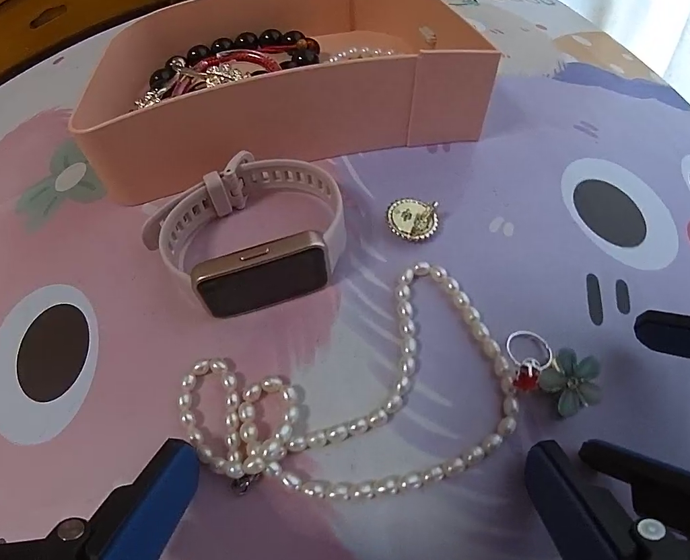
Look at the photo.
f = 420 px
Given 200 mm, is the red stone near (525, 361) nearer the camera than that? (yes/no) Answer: yes
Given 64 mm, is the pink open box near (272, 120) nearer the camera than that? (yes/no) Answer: no
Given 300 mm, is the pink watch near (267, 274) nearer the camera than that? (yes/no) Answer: yes
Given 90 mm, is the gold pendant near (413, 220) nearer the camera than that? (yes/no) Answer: no
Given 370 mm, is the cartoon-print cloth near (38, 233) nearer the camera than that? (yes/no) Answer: yes
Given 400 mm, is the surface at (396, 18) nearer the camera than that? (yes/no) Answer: yes
